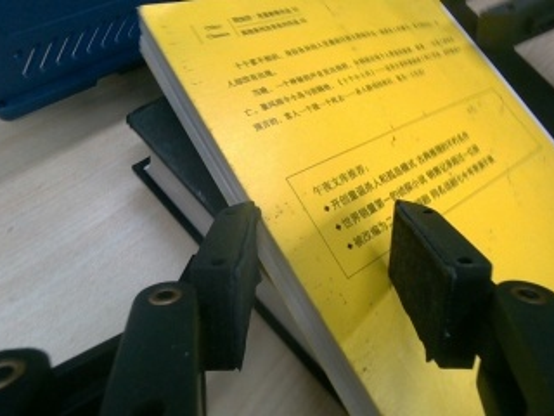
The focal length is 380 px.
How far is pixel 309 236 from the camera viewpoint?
0.094 metres

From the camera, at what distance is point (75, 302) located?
13.1cm

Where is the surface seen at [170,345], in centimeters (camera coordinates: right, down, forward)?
(-1.5, 2.0, 5.5)

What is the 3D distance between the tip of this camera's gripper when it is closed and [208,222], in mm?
41

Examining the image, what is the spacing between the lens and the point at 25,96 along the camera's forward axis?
14.8cm

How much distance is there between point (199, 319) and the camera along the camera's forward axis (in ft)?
0.206

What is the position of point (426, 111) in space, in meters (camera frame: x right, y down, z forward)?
(0.056, -0.036, 0.138)

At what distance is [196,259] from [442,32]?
16.1 centimetres

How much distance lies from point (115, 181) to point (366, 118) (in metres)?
0.100

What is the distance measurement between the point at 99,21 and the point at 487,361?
168mm

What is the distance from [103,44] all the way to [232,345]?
5.65 inches

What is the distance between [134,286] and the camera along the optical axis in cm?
13.9

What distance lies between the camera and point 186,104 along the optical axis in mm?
101

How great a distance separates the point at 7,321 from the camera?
0.123m

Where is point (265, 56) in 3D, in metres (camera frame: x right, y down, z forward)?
(-0.003, -0.046, 0.115)

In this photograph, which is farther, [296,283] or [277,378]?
[277,378]

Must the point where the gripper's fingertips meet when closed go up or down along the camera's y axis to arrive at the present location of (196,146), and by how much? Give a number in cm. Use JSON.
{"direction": "up", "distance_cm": 2.7}

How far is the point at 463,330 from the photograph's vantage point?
69 mm

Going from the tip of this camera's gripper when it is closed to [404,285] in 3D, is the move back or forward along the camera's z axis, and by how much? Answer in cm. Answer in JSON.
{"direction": "back", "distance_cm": 2.7}

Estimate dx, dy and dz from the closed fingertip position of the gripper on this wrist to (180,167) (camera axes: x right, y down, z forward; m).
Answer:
(-0.044, -0.021, 0.009)

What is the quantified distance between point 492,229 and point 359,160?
0.052m

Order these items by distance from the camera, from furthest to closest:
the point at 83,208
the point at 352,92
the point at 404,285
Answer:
the point at 83,208
the point at 352,92
the point at 404,285

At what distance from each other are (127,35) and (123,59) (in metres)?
0.011

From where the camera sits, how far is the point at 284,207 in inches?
3.73

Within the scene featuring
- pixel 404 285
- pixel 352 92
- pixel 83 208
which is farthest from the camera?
pixel 83 208

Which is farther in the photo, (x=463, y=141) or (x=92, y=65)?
(x=92, y=65)

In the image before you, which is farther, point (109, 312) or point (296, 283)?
point (109, 312)
